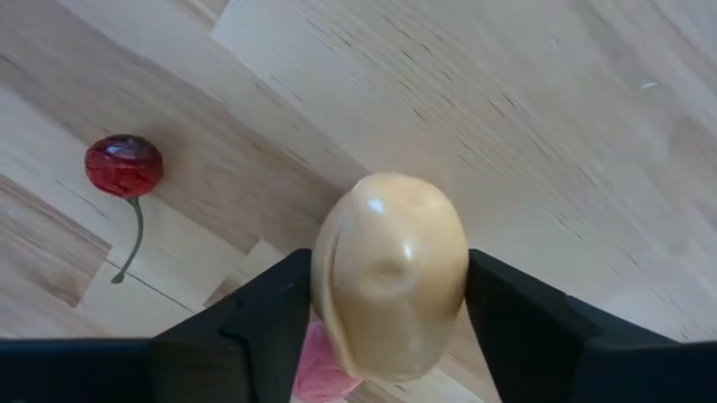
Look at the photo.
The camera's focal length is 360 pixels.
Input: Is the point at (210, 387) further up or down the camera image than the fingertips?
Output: The point at (210, 387) is further down in the camera image.
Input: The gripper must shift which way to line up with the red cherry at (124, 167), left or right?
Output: Left, judging by the image.
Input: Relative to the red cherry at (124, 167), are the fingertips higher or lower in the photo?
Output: The fingertips are lower in the photo.
